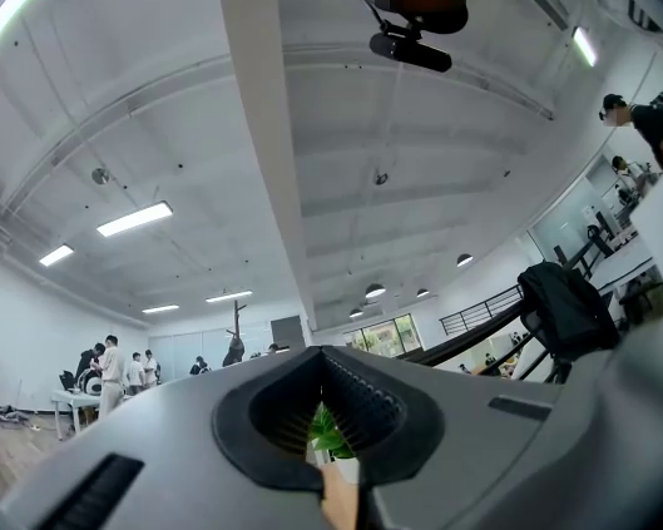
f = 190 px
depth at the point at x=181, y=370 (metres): 4.33
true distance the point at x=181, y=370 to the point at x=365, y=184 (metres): 7.03
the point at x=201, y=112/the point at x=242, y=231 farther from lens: point at x=242, y=231
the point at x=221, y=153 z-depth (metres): 2.06
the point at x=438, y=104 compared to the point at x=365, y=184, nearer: point at x=438, y=104
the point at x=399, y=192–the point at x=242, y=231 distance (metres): 3.31
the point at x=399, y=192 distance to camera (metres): 3.69
